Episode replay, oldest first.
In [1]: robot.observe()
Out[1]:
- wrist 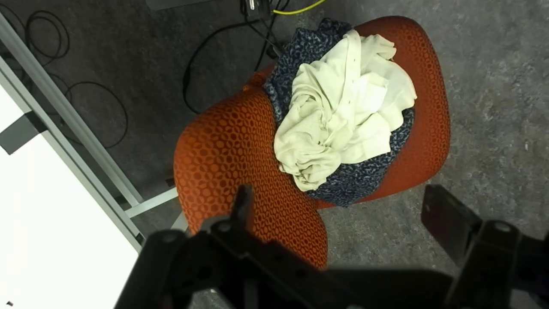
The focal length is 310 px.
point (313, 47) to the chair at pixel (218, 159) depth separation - 0.202 meters
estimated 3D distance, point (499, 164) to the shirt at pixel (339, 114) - 1.074 meters
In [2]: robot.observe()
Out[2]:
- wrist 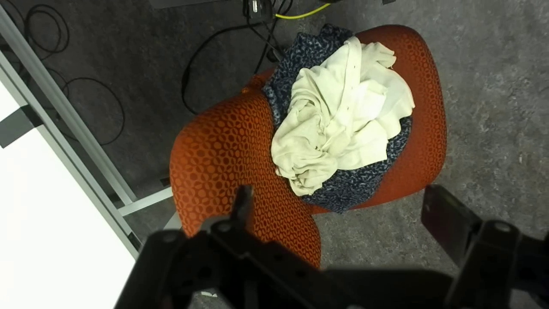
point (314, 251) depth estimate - 0.764 meters
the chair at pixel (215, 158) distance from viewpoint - 0.513 meters
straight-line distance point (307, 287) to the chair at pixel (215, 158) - 0.448 meters
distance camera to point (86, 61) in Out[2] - 1.462 meters
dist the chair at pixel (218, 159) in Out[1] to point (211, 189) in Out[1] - 0.051 meters
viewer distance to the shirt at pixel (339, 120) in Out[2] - 0.694 meters
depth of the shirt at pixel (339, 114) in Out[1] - 0.694 meters
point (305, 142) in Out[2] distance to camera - 0.678 meters
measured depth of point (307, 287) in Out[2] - 0.079 meters
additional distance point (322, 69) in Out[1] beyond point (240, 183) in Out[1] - 0.137 meters
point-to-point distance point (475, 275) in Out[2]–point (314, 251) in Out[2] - 0.710 meters
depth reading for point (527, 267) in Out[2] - 0.112 meters
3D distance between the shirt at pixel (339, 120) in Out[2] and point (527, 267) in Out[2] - 0.596 meters
